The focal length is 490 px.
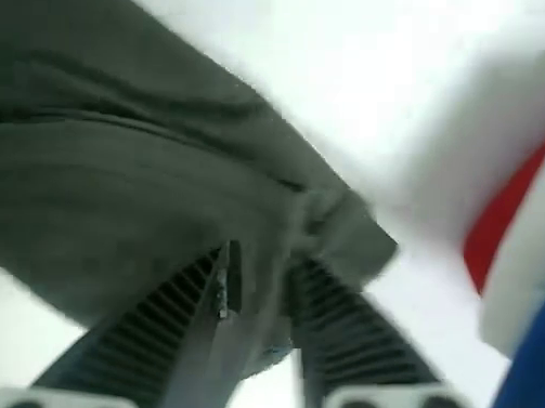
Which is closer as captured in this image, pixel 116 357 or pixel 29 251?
pixel 116 357

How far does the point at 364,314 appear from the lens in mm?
103

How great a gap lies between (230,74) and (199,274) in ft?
0.249

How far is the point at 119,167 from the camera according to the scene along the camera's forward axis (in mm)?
167

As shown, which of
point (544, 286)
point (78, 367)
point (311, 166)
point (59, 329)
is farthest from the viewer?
point (59, 329)

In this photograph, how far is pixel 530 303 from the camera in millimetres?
144

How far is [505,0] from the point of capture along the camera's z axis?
157 millimetres

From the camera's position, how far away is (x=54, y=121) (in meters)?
0.163

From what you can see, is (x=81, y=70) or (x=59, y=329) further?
(x=59, y=329)

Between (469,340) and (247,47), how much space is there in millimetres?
150

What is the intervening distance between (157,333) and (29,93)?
0.105 meters

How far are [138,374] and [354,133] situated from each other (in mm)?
115

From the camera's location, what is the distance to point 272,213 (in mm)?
172

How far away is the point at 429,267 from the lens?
0.638 feet

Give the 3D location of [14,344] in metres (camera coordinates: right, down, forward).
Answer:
(-0.107, 0.059, 0.205)

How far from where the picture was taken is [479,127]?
0.173 m

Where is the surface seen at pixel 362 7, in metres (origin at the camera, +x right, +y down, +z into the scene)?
(0.029, -0.064, 0.156)

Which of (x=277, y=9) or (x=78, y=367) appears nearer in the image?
(x=78, y=367)

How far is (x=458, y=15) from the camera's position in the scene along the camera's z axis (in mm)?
158

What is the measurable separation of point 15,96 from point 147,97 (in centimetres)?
4.4

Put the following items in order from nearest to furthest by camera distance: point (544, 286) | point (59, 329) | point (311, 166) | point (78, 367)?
point (78, 367), point (544, 286), point (311, 166), point (59, 329)

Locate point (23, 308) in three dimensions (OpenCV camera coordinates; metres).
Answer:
(-0.100, 0.042, 0.198)
